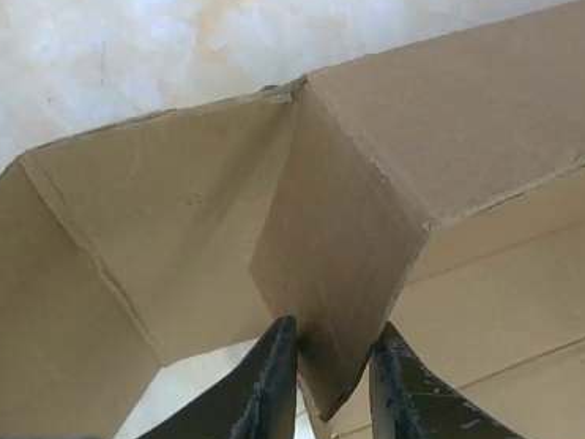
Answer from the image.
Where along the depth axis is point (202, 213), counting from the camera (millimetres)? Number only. 193
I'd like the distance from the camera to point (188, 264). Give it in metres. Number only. 0.22
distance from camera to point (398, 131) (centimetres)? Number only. 13
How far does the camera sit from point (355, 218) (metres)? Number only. 0.14
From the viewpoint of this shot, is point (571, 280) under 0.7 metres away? yes
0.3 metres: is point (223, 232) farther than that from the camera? no
